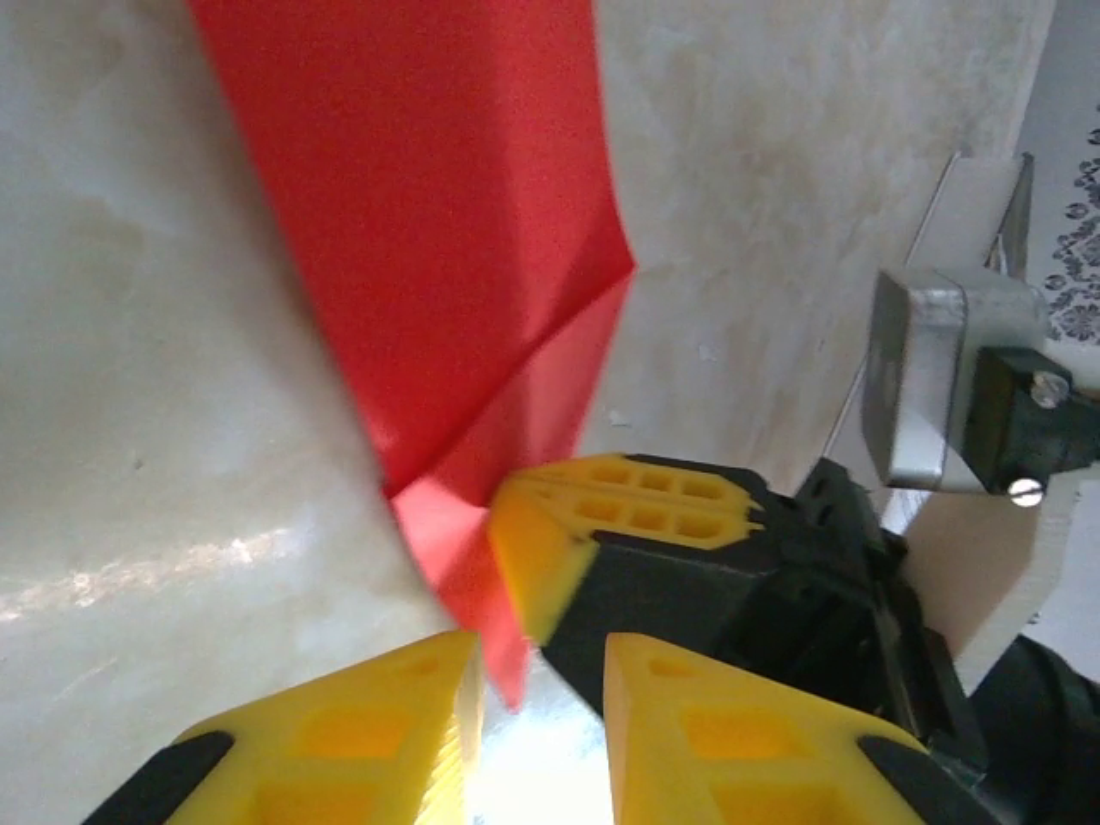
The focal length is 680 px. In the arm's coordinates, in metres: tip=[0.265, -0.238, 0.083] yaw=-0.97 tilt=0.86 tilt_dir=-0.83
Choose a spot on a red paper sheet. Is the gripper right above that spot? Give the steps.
Red paper sheet: at (425, 136)
Going straight down, the gripper lands at: (285, 509)
Error right in the picture: about 0.038 m
Error up in the picture: about 0.071 m
Picture right, in the arm's axes = (cos(yaw), sin(yaw)) = (cos(-0.97), sin(-0.97)) = (0.565, -0.825)
Picture up, in the arm's axes = (-sin(yaw), cos(yaw)) = (0.825, 0.565)
Move = error right * picture right + error up * picture up = 0.038 * (0.565, -0.825) + 0.071 * (0.825, 0.565) = (0.080, 0.009) m
New position = tip + move = (0.265, -0.238) + (0.080, 0.009) = (0.345, -0.229) m
Length of the move = sqrt(0.080^2 + 0.009^2) = 0.081 m
Lined up (within 0.02 m)? 0.081 >= 0.02, so no
